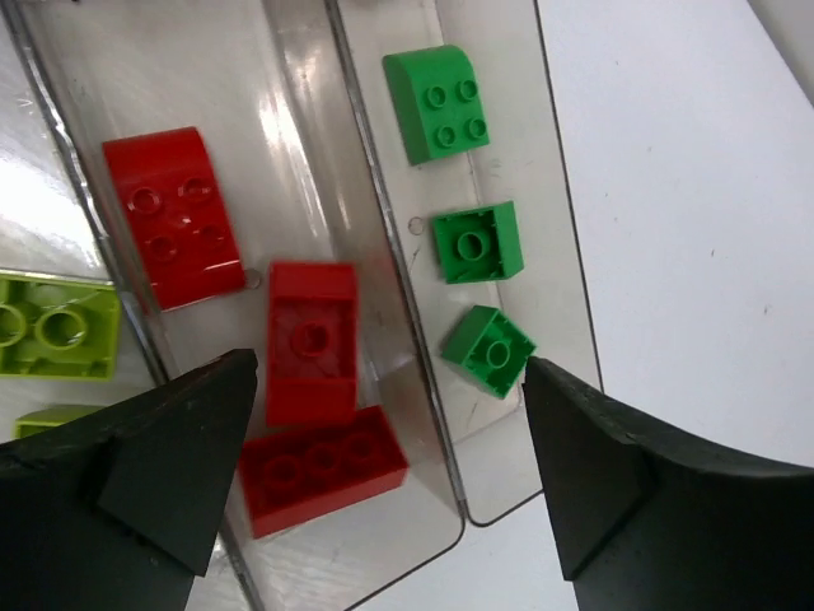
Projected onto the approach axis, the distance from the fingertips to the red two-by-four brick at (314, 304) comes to 37 millimetres.
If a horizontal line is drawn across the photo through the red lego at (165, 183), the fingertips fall below it.
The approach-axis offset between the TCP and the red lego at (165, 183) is 56 millimetres.
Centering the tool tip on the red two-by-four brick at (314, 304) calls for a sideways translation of 28 millimetres to the left.
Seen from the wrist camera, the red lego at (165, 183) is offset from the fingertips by 76 millimetres to the left.
